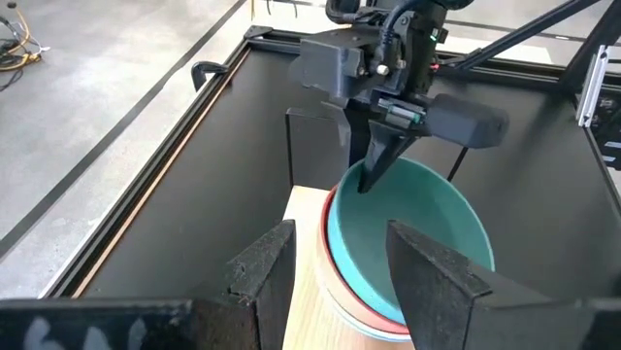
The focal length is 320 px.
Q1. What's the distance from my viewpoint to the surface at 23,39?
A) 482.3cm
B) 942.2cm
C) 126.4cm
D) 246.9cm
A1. D) 246.9cm

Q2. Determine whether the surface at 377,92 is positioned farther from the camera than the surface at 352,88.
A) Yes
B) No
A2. A) Yes

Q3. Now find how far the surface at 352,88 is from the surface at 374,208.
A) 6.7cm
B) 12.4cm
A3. B) 12.4cm

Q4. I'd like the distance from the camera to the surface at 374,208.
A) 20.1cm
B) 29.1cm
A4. B) 29.1cm

